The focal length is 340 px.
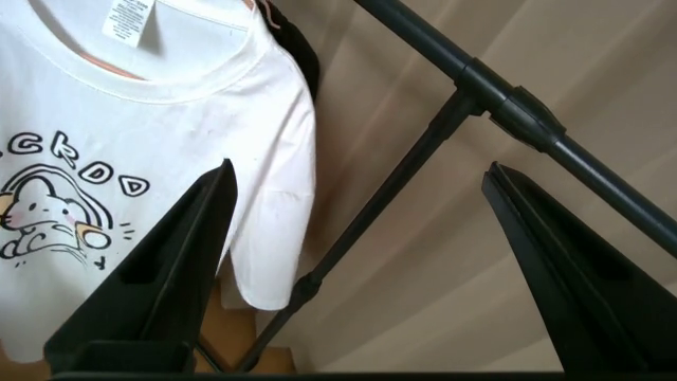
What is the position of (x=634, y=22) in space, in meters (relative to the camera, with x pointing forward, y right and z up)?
(0.323, 0.284, 0.159)

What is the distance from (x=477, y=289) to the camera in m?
0.631

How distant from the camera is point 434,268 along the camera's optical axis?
681 millimetres

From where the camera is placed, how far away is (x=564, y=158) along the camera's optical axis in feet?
0.833

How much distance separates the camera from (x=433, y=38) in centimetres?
26.5

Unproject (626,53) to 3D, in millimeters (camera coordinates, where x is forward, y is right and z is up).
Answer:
(339, 291, 137)

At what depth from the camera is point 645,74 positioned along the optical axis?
340 millimetres

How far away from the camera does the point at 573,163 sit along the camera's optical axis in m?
0.253

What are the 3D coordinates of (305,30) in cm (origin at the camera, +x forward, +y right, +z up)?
(59.8, -5.5, 28.0)

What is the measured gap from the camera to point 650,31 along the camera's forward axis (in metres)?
0.322

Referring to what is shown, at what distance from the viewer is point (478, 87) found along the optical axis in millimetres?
261

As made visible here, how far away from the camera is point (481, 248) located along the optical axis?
0.586 m
